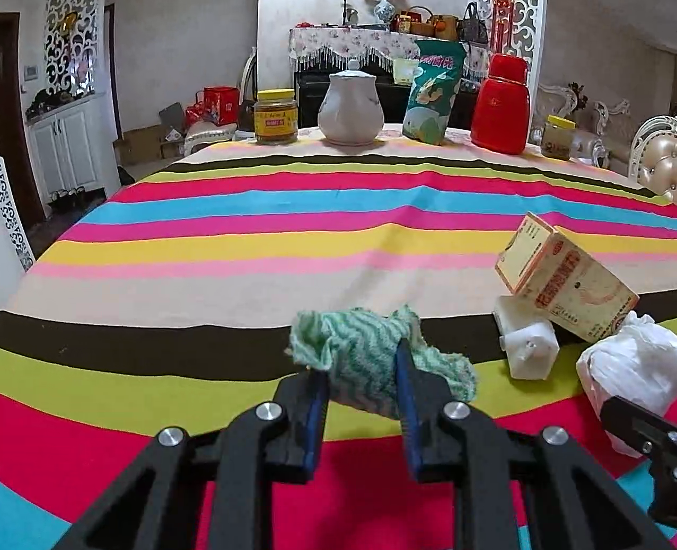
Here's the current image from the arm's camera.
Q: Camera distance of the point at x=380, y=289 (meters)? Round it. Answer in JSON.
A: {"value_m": 0.25}
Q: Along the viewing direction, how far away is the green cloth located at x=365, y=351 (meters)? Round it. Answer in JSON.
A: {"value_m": 0.11}
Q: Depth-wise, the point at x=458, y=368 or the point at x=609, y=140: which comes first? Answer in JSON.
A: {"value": "point at x=458, y=368"}
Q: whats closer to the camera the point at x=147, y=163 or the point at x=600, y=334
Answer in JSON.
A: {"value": "point at x=600, y=334"}
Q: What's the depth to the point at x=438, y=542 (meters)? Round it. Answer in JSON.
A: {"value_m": 0.10}
